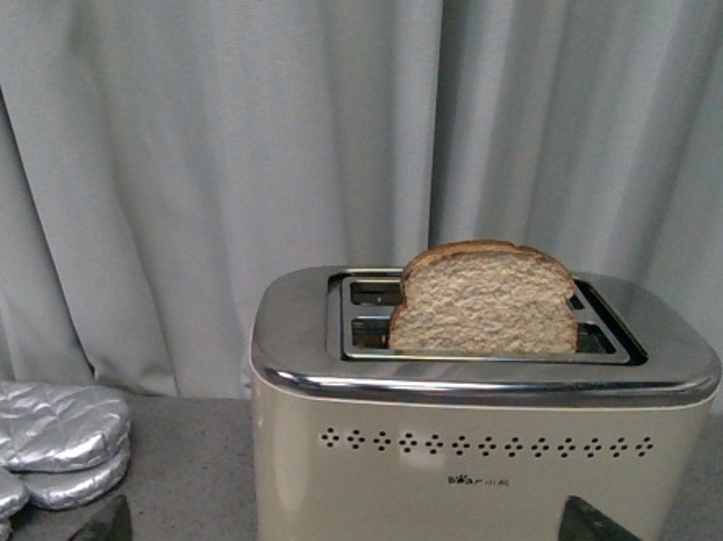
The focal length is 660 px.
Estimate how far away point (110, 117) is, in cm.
51.7
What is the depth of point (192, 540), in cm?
47.4
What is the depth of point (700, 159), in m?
0.53
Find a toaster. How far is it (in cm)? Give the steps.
Position in the image: (418, 474)
Edge pixels: (254, 436), (690, 448)
Size in the image = √((690 − 254)² + (448 − 436)²) = 436 px
Actual size ≈ 22.7 cm
Distance from the camera = focal length × actual size ÷ size in the image = 660 × 22.7 ÷ 436 = 34.4 cm
